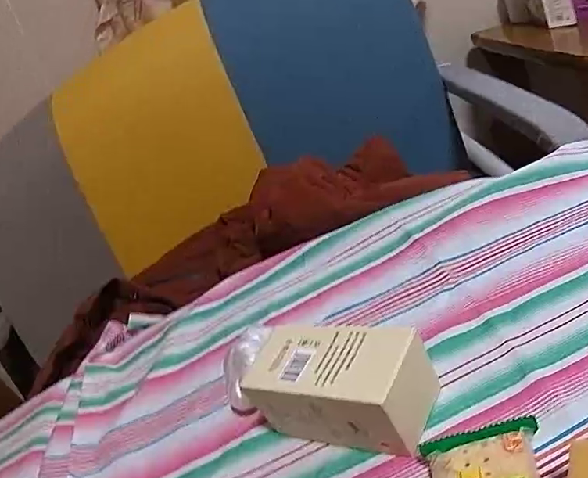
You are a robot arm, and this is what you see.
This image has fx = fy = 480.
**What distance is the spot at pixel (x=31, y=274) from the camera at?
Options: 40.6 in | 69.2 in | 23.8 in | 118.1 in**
40.6 in

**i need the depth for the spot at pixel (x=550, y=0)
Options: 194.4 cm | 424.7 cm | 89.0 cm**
89.0 cm

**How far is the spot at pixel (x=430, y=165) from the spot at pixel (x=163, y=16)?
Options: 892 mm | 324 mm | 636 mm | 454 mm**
636 mm

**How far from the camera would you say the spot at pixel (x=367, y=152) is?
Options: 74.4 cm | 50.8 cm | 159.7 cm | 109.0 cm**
74.4 cm

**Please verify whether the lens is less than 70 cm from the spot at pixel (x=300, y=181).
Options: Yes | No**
Yes

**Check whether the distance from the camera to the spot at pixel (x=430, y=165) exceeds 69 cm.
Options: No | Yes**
Yes

